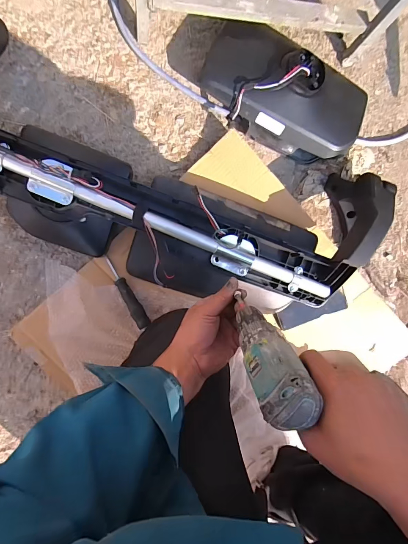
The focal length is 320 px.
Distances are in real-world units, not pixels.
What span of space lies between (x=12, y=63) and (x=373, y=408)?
0.841 meters

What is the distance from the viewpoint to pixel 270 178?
2.236 feet

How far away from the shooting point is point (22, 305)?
0.639m

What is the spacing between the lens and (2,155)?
0.507 metres

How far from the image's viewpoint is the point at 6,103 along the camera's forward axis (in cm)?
64.0

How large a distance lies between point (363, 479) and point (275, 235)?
43.7 centimetres

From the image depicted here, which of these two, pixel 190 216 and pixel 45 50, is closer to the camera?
pixel 190 216

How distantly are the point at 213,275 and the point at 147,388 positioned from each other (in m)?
0.272

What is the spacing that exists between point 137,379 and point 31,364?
371mm

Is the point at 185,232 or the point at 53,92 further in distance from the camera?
the point at 53,92

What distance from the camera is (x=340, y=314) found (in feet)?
2.440

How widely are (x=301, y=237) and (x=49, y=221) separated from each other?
496 millimetres

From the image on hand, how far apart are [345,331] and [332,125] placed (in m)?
0.471

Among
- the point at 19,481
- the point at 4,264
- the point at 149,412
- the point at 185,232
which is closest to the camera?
the point at 19,481

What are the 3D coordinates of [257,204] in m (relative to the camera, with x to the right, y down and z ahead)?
(0.118, -0.150, 0.706)

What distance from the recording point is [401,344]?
74.9 centimetres

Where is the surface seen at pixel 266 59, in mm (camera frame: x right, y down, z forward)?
(127, -432, 644)

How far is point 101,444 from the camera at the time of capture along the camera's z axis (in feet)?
1.083

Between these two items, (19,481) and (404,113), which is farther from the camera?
(404,113)

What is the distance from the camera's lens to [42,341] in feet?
2.025

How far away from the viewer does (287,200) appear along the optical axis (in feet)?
2.282

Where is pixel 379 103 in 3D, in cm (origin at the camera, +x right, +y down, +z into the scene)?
(43.2, -41.5, 78.3)

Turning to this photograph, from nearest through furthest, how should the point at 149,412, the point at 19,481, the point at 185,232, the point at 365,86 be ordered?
the point at 19,481 < the point at 149,412 < the point at 185,232 < the point at 365,86
